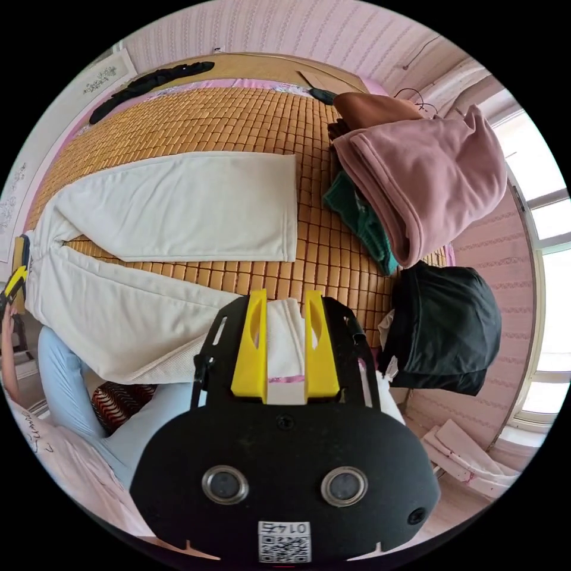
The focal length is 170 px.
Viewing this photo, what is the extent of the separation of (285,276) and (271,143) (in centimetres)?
38.1

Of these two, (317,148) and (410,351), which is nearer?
(410,351)

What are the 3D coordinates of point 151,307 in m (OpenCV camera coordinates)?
(-0.274, 0.030, 0.271)

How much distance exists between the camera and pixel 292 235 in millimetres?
342

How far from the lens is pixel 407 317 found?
311 millimetres

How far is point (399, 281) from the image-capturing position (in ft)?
1.29

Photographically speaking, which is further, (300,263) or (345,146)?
(300,263)

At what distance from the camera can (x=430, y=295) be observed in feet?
0.95

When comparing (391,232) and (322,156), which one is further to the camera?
(322,156)

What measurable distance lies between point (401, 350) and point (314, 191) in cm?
42.7

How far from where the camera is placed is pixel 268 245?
33.1 centimetres

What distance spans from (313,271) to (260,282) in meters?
0.12

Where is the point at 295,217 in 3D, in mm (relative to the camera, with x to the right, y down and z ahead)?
(18, -165, 345)

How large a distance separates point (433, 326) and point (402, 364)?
0.358 ft

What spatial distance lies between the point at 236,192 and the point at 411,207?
0.34 metres

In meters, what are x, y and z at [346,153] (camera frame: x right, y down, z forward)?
(0.103, -0.243, 0.221)

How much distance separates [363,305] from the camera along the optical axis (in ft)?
1.24

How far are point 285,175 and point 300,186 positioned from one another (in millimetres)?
46

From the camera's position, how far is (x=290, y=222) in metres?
0.34

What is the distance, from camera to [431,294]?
290mm

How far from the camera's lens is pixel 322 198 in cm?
34.5
